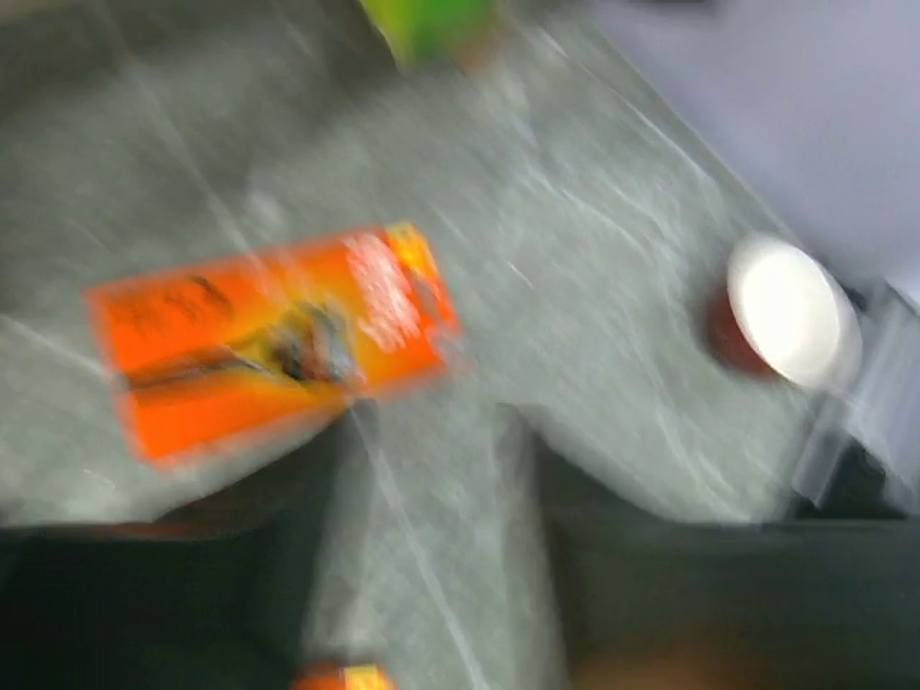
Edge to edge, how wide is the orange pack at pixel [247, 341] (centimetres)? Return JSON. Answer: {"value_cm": 10.0}
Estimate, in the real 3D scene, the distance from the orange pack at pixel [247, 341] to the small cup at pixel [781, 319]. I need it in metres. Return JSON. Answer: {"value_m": 0.395}
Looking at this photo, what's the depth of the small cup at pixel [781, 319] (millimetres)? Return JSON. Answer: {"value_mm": 442}
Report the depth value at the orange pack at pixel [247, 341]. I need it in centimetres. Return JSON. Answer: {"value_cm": 32.3}
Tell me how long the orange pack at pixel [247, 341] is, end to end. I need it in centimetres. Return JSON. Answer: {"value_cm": 19.9}
